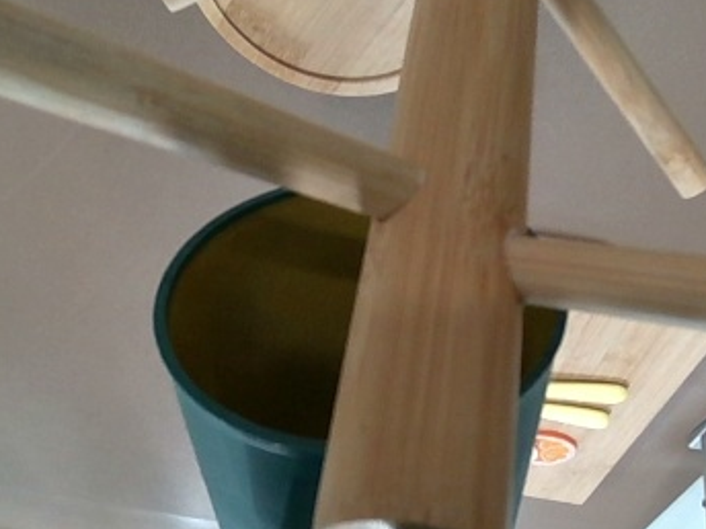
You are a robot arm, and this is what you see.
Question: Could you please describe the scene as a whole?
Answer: A light wooden post with several rods extending from it dominates the foreground, partly covering a dark green container whose interior appears dark yellowish-brown. Part of a round wooden board is visible at the top, and a flat wooden board at the lower right has two yellow elongated objects and a red-and-white item on it. The objects are set against a plain greyish-brown surface.

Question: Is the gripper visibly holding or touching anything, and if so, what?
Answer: No gripper contact is clearly visible.

Question: How far away does the spot at (x=458, y=415) sit from the point where this was shot? Use a full sentence.
Answer: The spot at (x=458, y=415) sits 3.6 inches from the camera.

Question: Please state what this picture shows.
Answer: The picture shows a close view of a wooden post with projecting rods, in front of a dark green, open-topped container on a greyish-brown surface.

Question: How far would I have to move to get from the peg at (x=44, y=54) to the spot at (x=384, y=52) in a straight line? Use a full sentence.
Answer: From the peg at (x=44, y=54) to the spot at (x=384, y=52) it is 12.1 inches.

